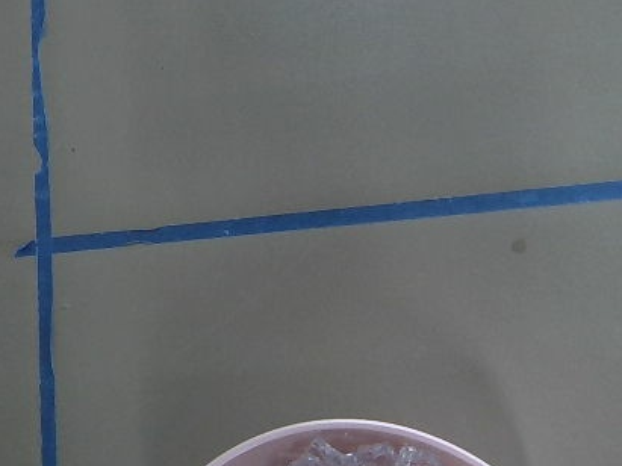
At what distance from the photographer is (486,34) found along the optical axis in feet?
1.326

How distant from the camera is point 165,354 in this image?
408 millimetres

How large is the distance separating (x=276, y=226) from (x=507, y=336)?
141 mm

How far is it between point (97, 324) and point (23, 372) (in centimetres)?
5.4

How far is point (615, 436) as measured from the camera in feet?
1.257

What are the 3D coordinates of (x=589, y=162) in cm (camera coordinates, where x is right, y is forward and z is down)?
(15.2, 39.4, -3.9)

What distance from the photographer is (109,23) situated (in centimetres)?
42.6

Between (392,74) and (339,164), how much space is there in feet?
0.199

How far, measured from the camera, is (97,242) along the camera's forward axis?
1.367 ft

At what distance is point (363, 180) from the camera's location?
405 mm

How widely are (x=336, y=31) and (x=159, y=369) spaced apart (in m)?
0.225

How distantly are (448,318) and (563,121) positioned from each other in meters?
0.127

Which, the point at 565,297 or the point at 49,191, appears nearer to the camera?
the point at 565,297

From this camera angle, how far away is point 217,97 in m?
0.416

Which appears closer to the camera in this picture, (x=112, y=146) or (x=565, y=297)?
(x=565, y=297)

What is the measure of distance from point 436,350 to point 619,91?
0.175m

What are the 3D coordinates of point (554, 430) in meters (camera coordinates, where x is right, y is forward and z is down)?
(0.128, 0.386, 0.104)

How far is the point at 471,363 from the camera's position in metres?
0.392

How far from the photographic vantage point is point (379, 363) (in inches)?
15.60

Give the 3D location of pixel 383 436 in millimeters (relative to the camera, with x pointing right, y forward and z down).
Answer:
(32, 323, 91)

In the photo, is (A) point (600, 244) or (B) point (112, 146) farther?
(B) point (112, 146)
